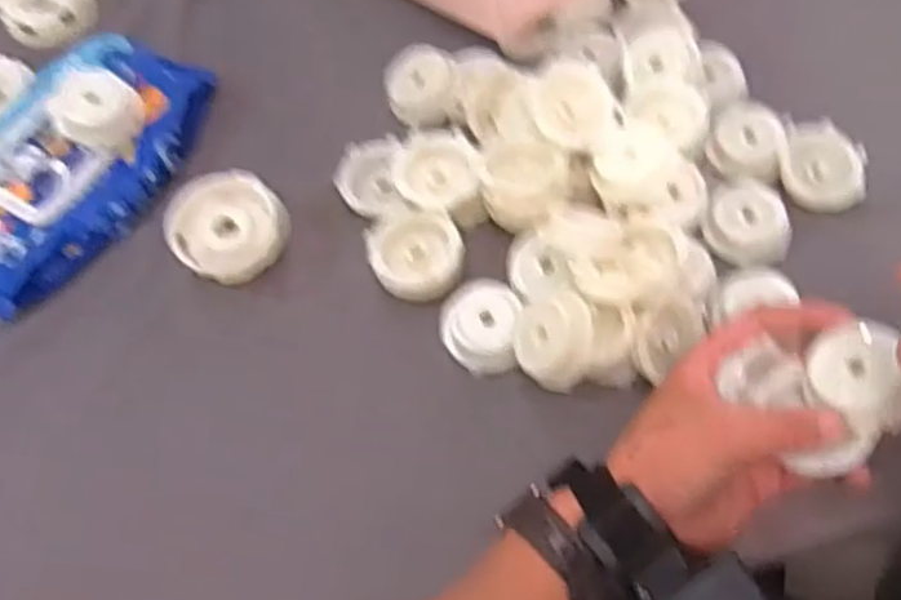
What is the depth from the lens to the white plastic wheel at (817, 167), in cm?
53.8
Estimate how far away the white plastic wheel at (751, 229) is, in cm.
52.4
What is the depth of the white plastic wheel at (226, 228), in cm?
53.1
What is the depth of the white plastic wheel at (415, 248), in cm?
51.8
